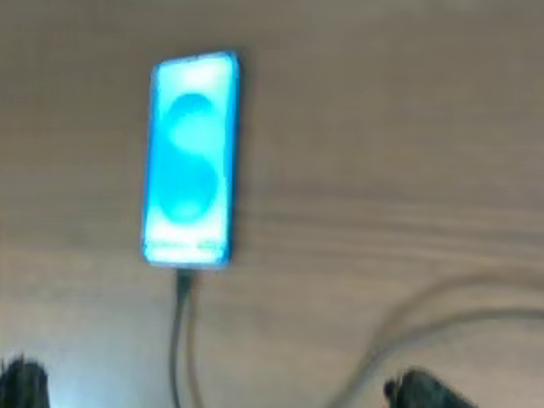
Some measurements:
What is the depth value of the phone near (194, 93) (cm)?
44.2 cm
length the phone near (194, 93) please
Answer in cm.
16.3 cm
